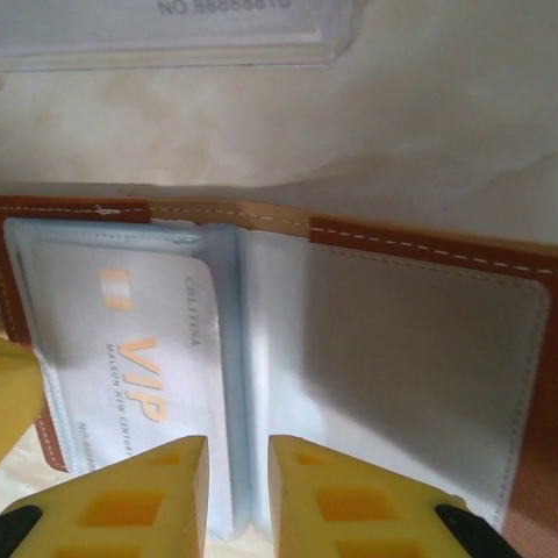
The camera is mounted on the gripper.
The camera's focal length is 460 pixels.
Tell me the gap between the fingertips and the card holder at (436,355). approximately 0.049 m
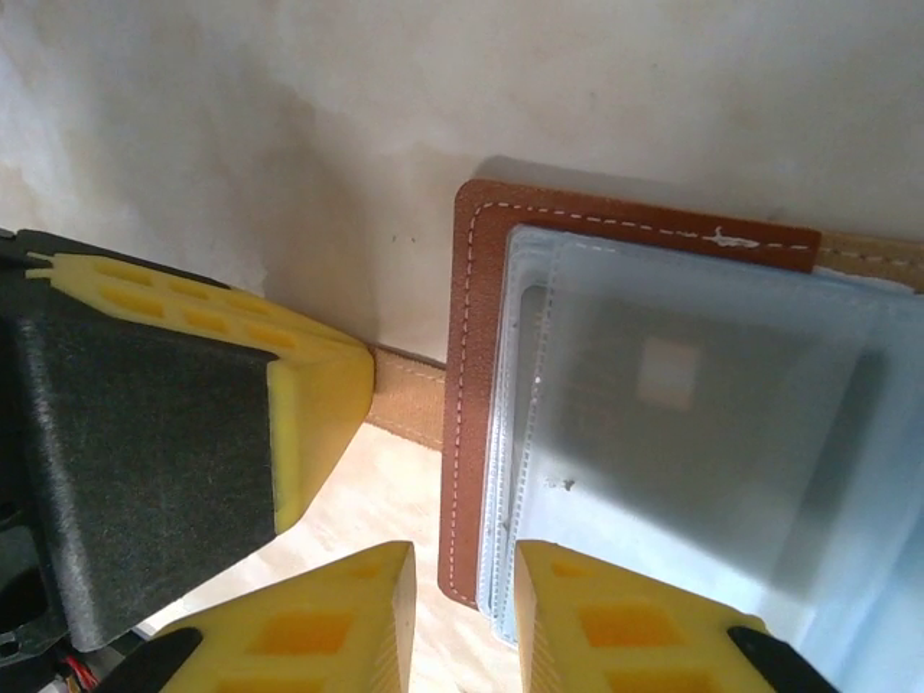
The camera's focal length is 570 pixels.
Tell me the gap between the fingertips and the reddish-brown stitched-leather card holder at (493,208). approximately 0.061 m
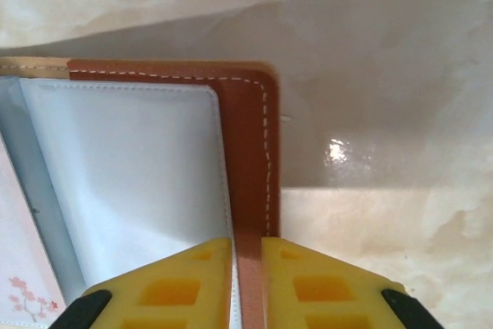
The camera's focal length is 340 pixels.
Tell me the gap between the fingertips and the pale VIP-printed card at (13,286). approximately 0.091 m
